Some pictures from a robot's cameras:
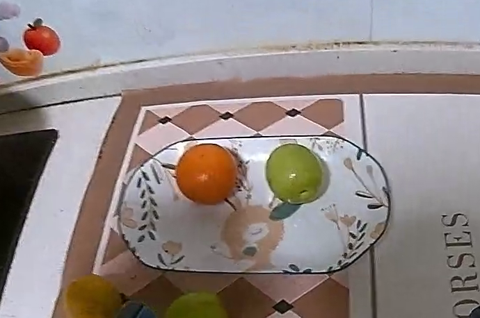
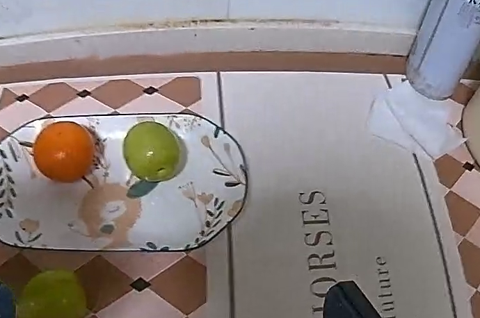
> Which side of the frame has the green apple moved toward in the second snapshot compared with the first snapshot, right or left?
left
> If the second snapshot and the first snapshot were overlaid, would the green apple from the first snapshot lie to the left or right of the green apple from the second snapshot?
right
